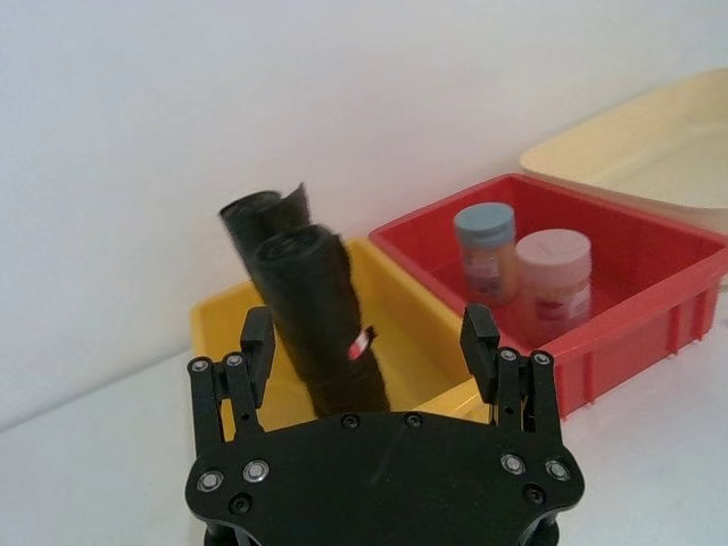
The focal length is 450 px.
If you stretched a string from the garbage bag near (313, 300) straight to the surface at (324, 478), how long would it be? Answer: 14.1 cm
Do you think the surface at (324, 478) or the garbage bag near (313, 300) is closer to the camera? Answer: The surface at (324, 478)
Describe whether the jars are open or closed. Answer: Both jars are closed with their lids on.
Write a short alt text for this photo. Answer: A black gripper faces a yellow bin holding black rolls and a red bin holding two small lidded jars, against a white wall.
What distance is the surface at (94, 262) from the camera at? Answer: 42.1 cm
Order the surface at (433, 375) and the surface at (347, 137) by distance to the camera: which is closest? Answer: The surface at (433, 375)
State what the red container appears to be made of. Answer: It appears to be made of plastic.
